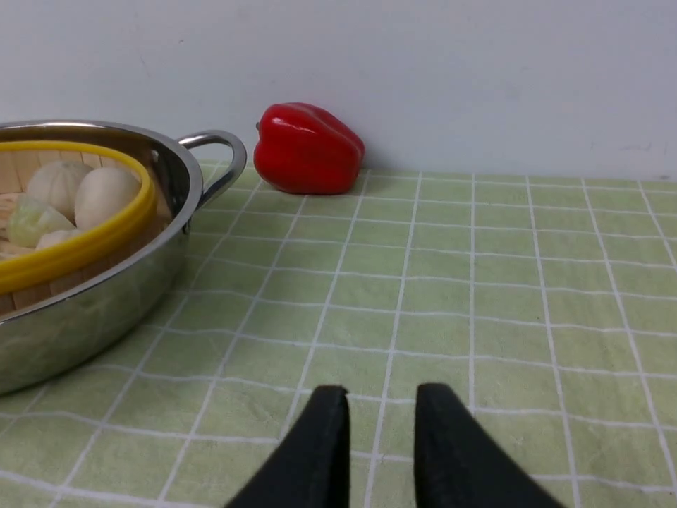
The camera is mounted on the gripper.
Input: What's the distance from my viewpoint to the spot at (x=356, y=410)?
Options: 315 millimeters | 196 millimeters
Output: 315 millimeters
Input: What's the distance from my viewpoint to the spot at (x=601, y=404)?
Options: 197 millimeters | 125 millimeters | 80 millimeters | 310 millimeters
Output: 310 millimeters
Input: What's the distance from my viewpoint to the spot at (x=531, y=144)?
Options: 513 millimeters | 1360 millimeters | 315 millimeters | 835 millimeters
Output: 513 millimeters
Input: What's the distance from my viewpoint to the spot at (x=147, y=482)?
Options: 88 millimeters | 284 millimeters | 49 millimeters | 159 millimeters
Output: 284 millimeters
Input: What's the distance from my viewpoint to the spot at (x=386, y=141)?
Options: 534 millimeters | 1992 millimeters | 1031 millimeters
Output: 534 millimeters
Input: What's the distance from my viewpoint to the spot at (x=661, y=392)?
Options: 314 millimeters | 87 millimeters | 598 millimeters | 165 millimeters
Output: 314 millimeters
